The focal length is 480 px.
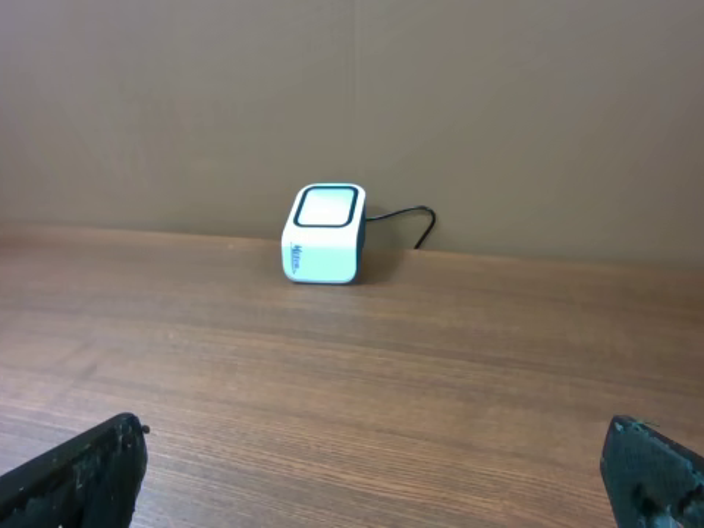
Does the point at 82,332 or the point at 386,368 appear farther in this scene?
the point at 82,332

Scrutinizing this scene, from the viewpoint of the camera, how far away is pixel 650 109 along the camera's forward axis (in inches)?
20.03

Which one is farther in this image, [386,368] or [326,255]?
[326,255]

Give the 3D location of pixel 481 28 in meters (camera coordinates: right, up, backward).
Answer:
(0.147, 0.265, -0.525)

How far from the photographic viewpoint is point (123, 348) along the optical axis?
469 millimetres

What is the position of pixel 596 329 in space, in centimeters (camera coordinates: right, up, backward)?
(23.5, -6.3, -44.4)

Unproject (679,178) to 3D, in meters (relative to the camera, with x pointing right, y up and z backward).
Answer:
(0.379, 0.099, -0.528)

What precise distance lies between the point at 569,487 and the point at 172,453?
266 millimetres

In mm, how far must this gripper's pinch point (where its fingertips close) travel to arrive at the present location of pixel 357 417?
276

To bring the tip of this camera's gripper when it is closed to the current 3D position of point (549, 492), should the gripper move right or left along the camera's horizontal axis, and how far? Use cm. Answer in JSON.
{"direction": "right", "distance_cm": 11.8}

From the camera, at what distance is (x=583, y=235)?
588 millimetres

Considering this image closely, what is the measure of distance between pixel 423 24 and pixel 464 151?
0.510 feet

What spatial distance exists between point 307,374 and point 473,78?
1.268ft

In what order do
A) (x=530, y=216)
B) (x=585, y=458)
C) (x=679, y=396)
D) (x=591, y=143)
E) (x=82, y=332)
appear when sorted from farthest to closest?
1. (x=530, y=216)
2. (x=591, y=143)
3. (x=82, y=332)
4. (x=679, y=396)
5. (x=585, y=458)

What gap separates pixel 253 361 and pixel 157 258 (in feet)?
0.996

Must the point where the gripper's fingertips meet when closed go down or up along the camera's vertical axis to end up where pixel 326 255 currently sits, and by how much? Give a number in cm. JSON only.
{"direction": "up", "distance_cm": 4.4}

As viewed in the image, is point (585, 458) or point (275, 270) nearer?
point (585, 458)

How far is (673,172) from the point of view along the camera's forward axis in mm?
527

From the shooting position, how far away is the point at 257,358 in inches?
17.22

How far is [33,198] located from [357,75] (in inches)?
24.06

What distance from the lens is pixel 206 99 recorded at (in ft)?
2.165

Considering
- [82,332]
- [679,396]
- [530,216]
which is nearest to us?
[679,396]

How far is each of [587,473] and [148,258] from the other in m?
0.581

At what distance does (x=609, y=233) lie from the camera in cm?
57.7

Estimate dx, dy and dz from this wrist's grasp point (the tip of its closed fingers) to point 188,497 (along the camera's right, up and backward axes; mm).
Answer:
(-107, -113, -209)

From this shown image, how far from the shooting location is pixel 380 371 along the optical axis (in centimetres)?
40.7

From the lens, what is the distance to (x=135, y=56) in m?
0.664
